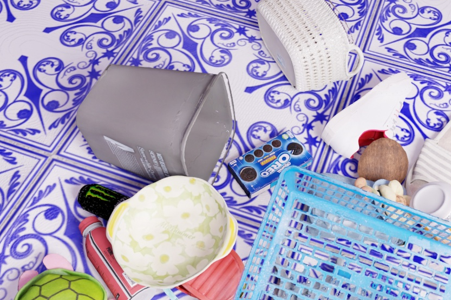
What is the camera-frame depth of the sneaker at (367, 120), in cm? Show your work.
Edges: (325, 142), (412, 79)
Real size across the view: about 21.8 cm
Size in the image = sqrt((412 - 325)^2 + (142 - 79)^2) = 107 px
Focal length: about 500 px
Depth = focal length * real size / size in the image = 500 * 21.8 / 107 = 101.9 cm
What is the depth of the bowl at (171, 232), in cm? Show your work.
Edges: (119, 264), (222, 196)
Real size across the view: about 19.8 cm
Size in the image = sqrt((222 - 119)^2 + (264 - 196)^2) = 123 px
Depth = focal length * real size / size in the image = 500 * 19.8 / 123 = 80.5 cm
